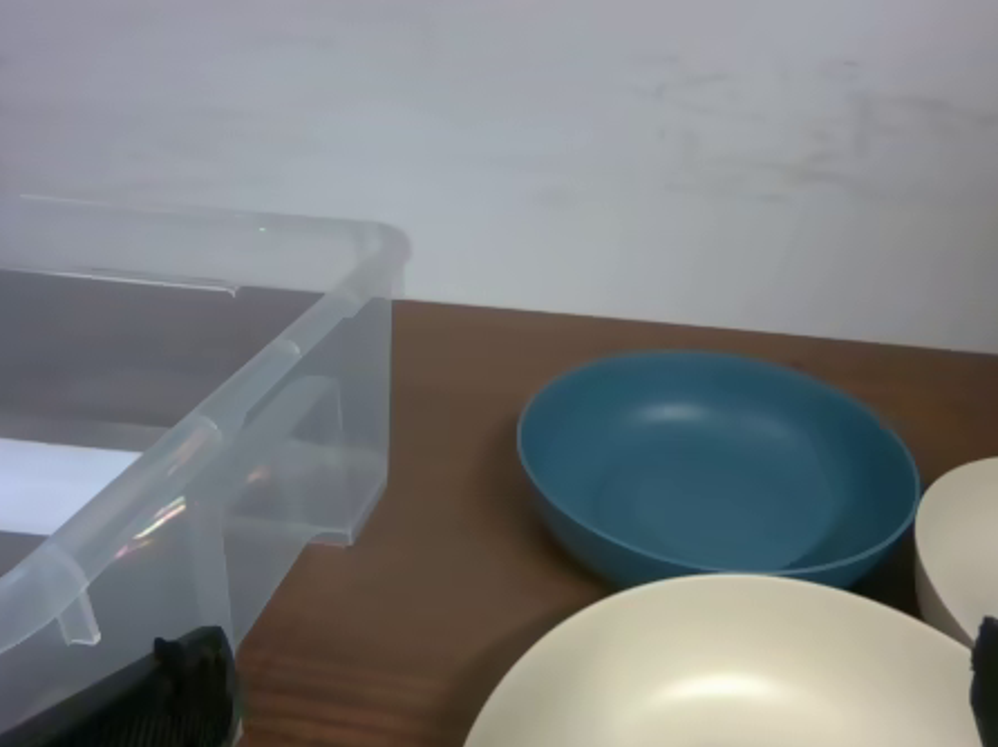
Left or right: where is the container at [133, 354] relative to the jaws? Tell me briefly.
The container at [133, 354]? left.
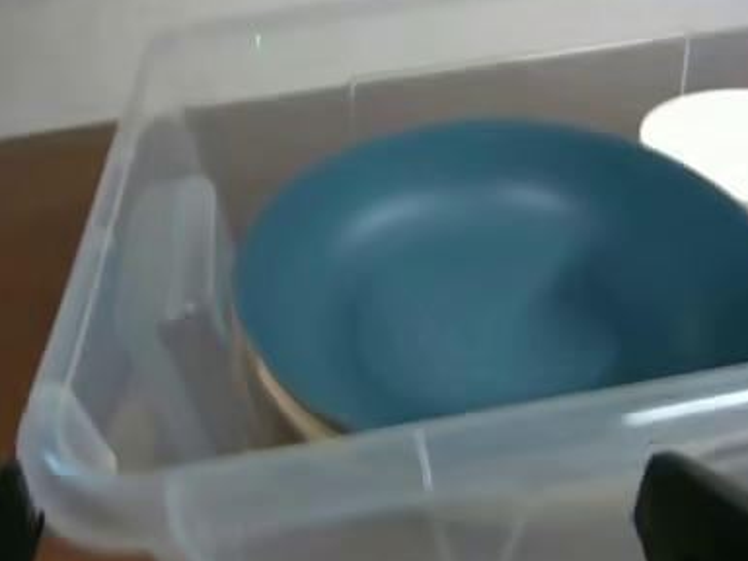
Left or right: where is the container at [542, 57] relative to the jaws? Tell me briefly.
The container at [542, 57]? right.
